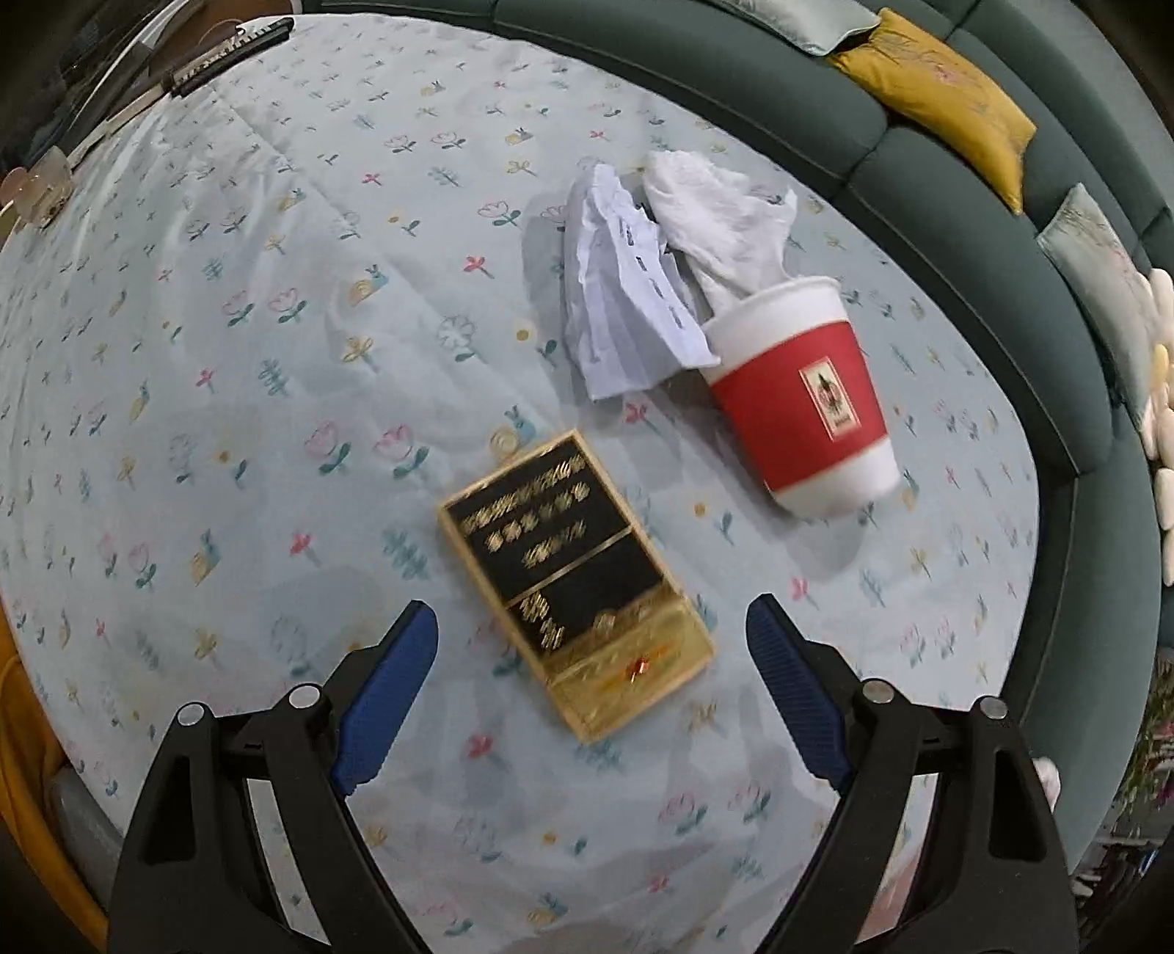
### Would turning the camera right swing it away from or toward the red paper cup?
toward

### To put the red paper cup dead centre, is aiming the camera a bit more to the right the correct fix?
yes

